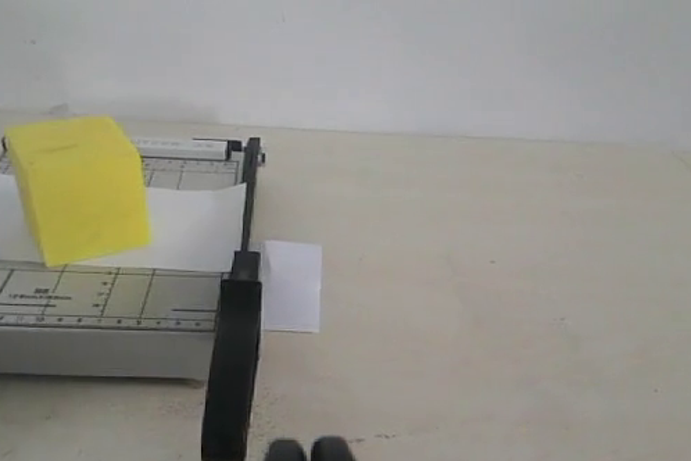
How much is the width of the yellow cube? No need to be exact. 7 cm
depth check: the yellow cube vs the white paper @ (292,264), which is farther the white paper
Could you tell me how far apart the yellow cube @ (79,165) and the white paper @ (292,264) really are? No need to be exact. 16 cm
